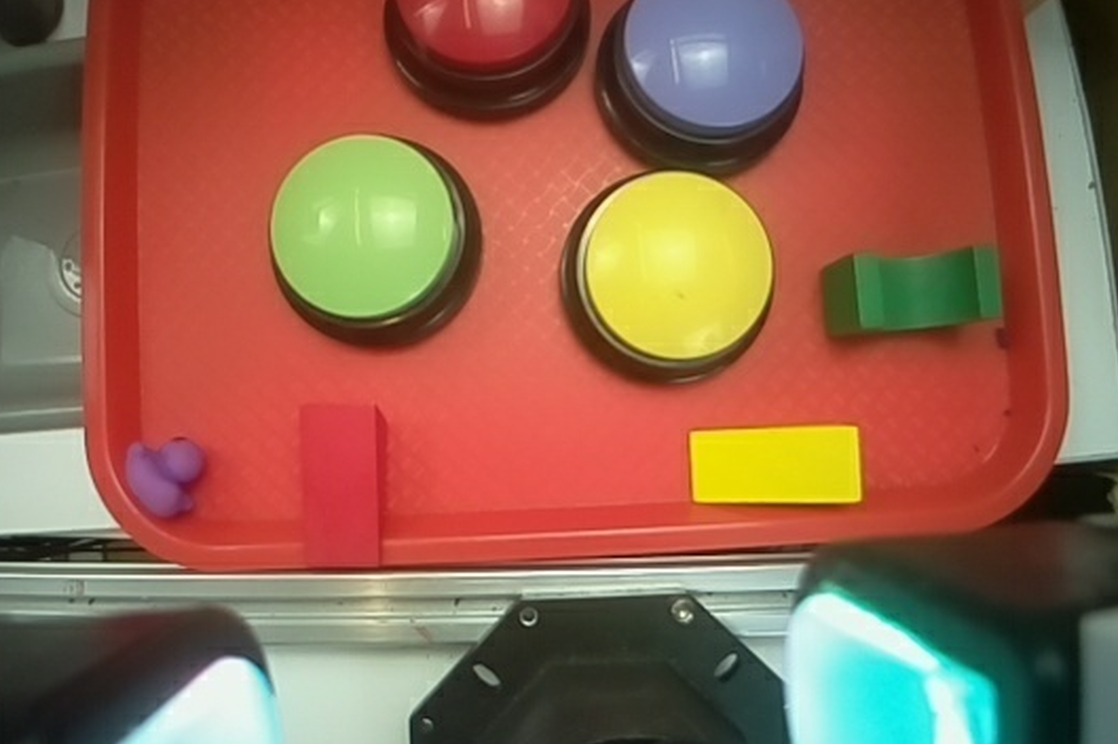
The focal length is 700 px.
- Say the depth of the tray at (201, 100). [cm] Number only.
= 30.2
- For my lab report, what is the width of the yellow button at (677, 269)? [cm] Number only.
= 7.5
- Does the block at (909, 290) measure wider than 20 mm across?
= yes
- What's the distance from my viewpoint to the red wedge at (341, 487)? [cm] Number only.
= 27.5
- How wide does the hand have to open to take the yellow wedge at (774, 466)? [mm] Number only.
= 31
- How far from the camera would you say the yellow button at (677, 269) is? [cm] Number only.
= 26.4
